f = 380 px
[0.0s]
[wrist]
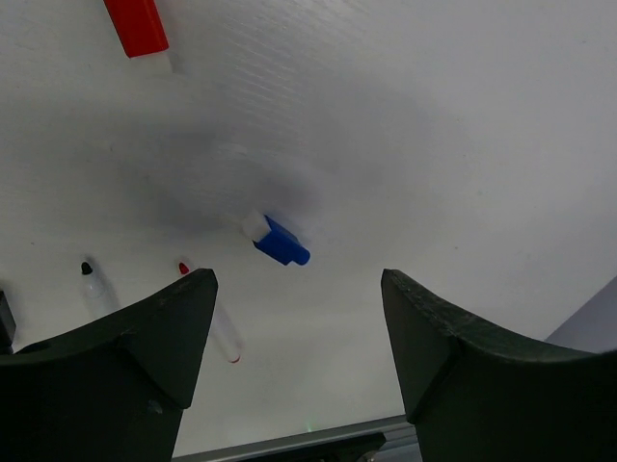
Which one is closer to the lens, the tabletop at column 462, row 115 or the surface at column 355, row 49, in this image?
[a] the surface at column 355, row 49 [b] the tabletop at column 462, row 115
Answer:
a
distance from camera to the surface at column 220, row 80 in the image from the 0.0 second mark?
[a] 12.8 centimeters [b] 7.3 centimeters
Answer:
a
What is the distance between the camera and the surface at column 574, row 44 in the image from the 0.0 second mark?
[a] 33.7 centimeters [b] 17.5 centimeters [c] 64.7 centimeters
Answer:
b
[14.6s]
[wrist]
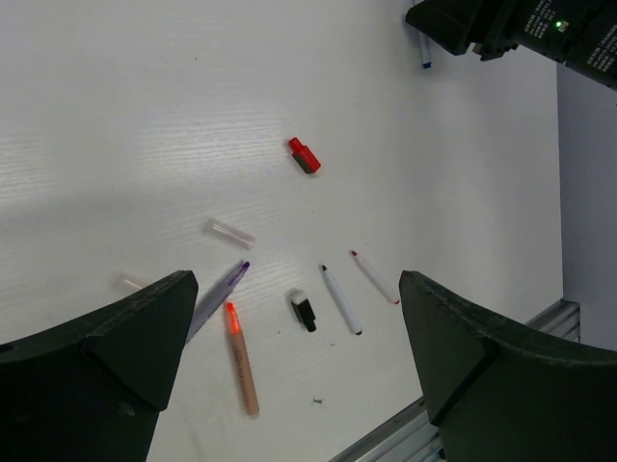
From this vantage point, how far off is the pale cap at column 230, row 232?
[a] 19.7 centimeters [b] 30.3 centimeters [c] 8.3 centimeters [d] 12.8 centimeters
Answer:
b
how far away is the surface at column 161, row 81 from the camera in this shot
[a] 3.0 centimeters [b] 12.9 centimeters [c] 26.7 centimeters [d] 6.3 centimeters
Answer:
c
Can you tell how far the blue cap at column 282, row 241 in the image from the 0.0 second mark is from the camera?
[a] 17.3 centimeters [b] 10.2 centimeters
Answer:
a
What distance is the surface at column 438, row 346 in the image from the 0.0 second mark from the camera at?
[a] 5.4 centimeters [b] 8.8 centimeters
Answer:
b
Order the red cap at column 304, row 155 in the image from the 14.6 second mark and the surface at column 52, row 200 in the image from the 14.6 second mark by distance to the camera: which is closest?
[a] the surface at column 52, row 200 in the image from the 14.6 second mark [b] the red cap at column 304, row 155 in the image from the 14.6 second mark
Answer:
a
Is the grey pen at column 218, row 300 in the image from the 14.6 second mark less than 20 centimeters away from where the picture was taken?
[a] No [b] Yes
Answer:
a
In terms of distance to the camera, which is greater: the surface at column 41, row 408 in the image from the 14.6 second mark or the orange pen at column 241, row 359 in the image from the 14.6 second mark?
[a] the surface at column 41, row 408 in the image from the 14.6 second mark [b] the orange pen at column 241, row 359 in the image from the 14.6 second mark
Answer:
b
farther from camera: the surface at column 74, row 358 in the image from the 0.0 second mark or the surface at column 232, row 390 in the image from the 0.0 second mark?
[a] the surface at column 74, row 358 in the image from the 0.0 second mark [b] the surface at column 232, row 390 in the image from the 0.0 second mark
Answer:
b
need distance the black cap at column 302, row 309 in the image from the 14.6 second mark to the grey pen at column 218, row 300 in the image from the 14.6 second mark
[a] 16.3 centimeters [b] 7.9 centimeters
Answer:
b
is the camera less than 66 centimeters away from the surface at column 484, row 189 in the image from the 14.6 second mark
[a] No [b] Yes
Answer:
b
